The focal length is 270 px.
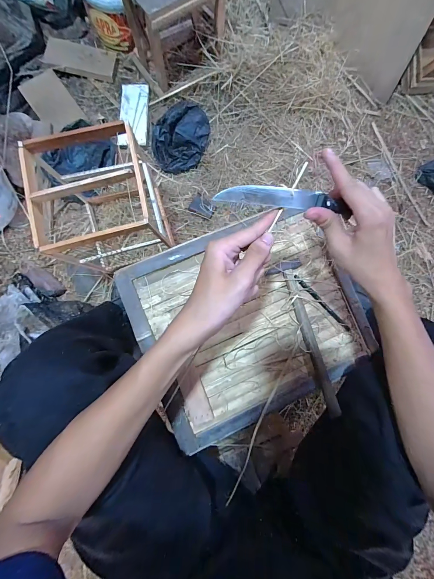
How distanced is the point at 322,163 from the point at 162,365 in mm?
897

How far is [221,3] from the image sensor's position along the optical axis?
0.742 meters

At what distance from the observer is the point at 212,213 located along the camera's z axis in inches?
35.52

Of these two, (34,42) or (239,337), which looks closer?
(239,337)

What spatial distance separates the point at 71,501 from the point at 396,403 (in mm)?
345

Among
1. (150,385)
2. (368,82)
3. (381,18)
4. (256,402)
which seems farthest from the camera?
(368,82)

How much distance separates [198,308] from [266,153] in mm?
820

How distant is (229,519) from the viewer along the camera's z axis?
1.558 ft

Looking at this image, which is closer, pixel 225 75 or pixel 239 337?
pixel 239 337

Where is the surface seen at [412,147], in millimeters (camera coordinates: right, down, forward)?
(716, -519, 912)

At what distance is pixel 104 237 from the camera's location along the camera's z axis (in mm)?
541

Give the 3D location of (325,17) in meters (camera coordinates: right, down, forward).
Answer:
(0.346, -0.865, 0.795)

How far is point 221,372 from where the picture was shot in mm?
493

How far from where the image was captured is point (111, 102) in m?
0.942

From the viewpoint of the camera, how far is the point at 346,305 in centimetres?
50.5

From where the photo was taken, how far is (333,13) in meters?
0.794

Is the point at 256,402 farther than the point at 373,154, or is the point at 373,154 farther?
the point at 373,154

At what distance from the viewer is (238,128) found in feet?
2.986

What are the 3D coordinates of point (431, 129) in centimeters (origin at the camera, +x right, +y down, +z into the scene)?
(79.8, -59.2, 91.5)

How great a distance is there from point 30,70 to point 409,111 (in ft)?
4.354

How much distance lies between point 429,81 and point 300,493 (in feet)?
4.476

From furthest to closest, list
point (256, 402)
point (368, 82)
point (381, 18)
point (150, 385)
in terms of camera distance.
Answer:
point (368, 82) > point (381, 18) > point (256, 402) > point (150, 385)

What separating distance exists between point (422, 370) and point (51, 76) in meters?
1.265
